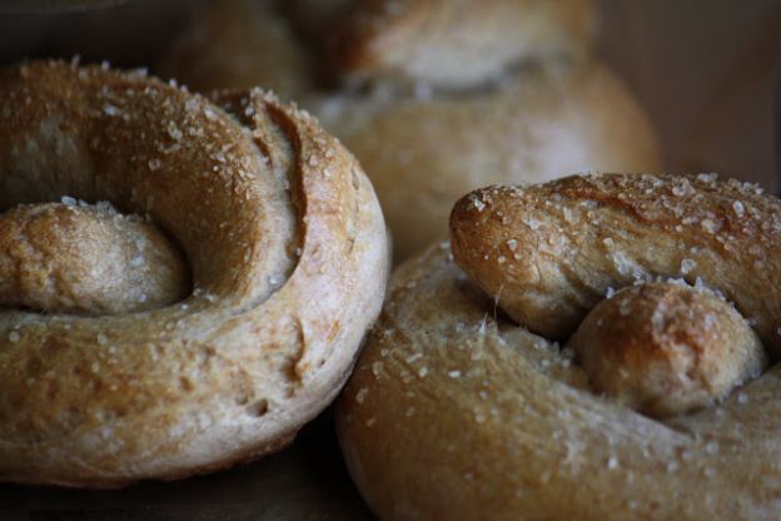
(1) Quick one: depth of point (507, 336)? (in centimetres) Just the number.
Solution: 24.8
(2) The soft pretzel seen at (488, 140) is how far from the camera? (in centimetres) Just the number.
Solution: 32.0
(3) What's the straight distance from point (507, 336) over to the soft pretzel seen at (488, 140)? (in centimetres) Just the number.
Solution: 8.2
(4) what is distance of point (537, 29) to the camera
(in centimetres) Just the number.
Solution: 34.0
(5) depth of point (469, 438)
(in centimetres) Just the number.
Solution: 23.5
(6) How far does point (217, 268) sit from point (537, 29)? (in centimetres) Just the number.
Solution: 12.8
